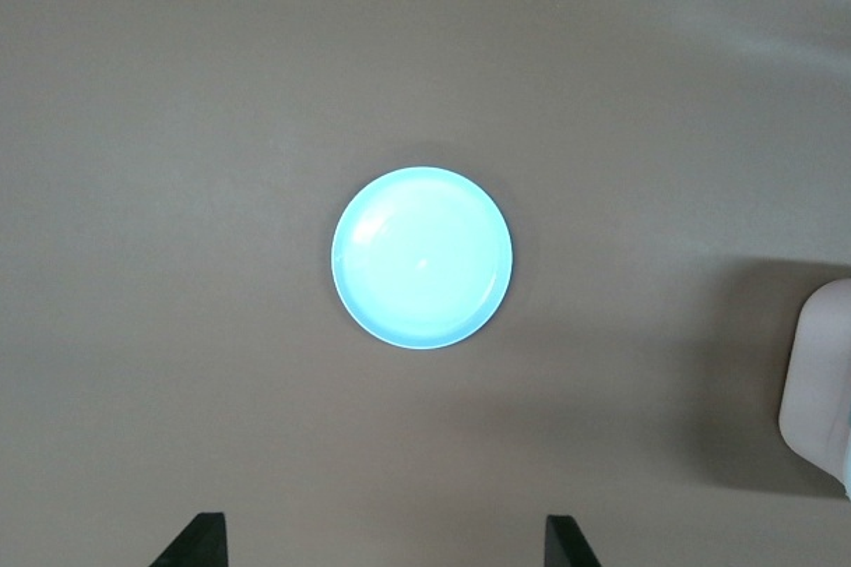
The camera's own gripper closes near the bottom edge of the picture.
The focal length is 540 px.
Input: In the direction the gripper is pointing, how far off is the light blue plate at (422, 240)?
1) 16.3 in
2) 8.4 in
Output: 1
Input: How much left-right adjustment before the fingers are lined up with the light blue plate?
Output: Right: 0.5 in
Input: Based on the wrist camera, what up or down move of the end effector aligns it with the light blue plate?
1) down: 5.2 in
2) up: 5.2 in
Output: 2
